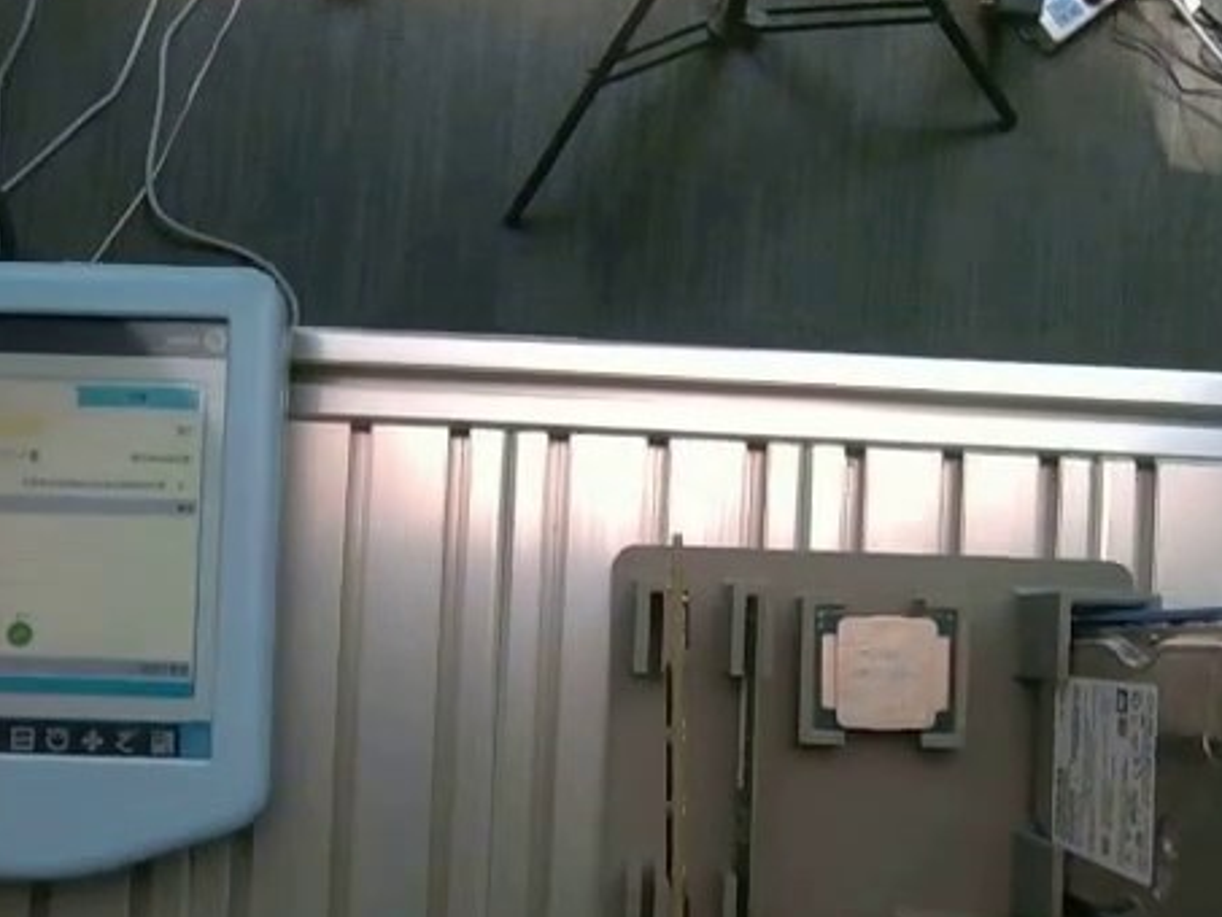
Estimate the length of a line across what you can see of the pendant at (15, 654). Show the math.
Real span ≈ 22.6 cm
Edges: (12, 878), (22, 263)
Span in pixels = √((22 - 12)² + (878 - 263)²) = 615 px
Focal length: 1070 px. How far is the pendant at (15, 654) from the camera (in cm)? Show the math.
Distance from the camera = focal length × real span / span in pixels = 1070 × 22.6 / 615 = 39.3 cm
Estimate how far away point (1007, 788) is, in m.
0.420
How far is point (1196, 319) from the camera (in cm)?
127.0
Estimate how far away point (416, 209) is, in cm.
127.2
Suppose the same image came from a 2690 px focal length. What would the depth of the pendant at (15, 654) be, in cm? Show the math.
Distance from the camera = focal length × real span / span in pixels = 2690 × 22.6 / 615 = 98.9 cm
